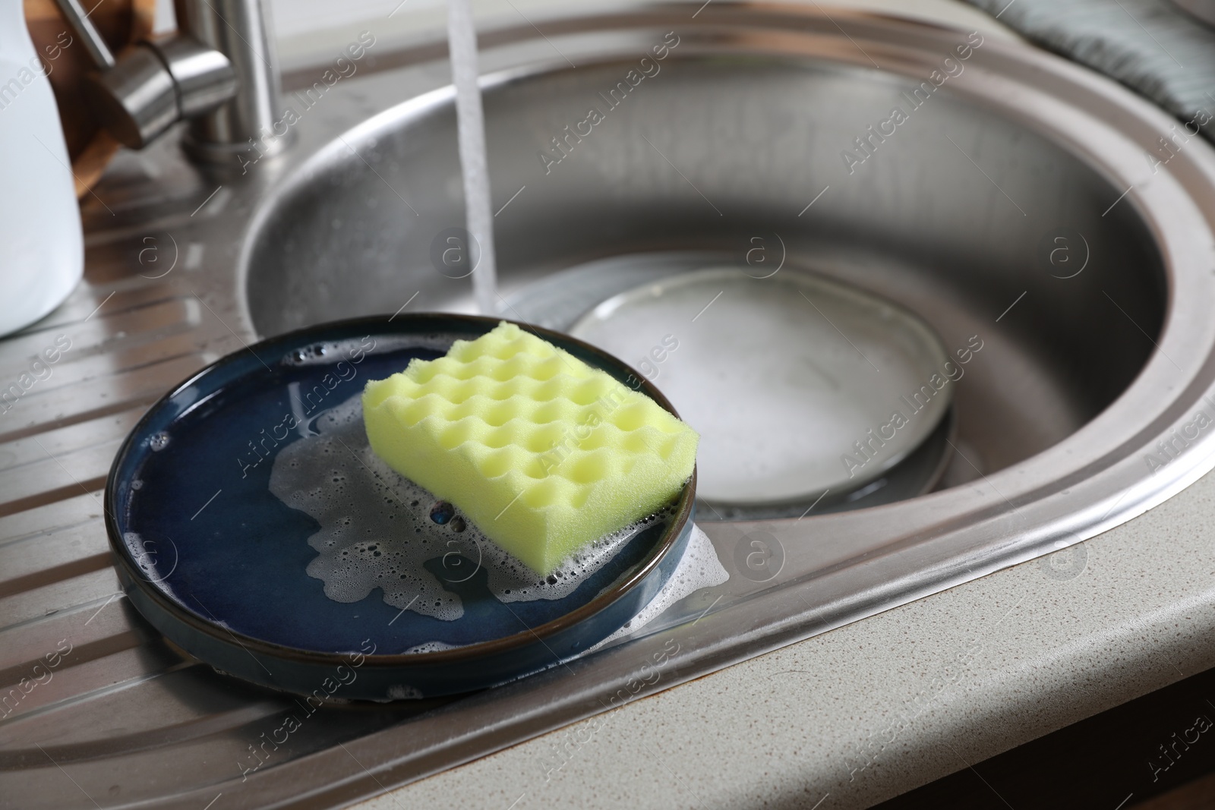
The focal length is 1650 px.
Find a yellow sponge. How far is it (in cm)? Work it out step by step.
Location: (528, 443)
Endpoints: (364, 397), (682, 485)
Apparent size = √((682 - 364)² + (485 - 397)²) = 330 px
Physical size ≈ 10.6 cm
Distance = focal length × physical size / apparent size = 1650 × 10.6 / 330 = 53.0 cm
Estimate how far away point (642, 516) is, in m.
0.526
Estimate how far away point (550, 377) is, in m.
0.559
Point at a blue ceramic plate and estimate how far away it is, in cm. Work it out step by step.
Location: (349, 534)
Endpoints: (111, 470), (641, 606)
Apparent size = √((641 - 111)² + (606 - 470)²) = 547 px
Physical size ≈ 17.4 cm
Distance = focal length × physical size / apparent size = 1650 × 17.4 / 547 = 52.5 cm
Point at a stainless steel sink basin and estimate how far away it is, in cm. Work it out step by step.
Location: (749, 187)
Endpoints: (311, 165), (1164, 267)
Apparent size = √((1164 - 311)² + (267 - 165)²) = 859 px
Physical size ≈ 44.4 cm
Distance = focal length × physical size / apparent size = 1650 × 44.4 / 859 = 85.3 cm
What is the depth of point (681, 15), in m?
0.895
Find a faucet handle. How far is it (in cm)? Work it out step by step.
Location: (159, 87)
Endpoints: (93, 109), (231, 63)
Apparent size = √((231 - 93)² + (109 - 63)²) = 145 px
Physical size ≈ 6.3 cm
Distance = focal length × physical size / apparent size = 1650 × 6.3 / 145 = 71.7 cm
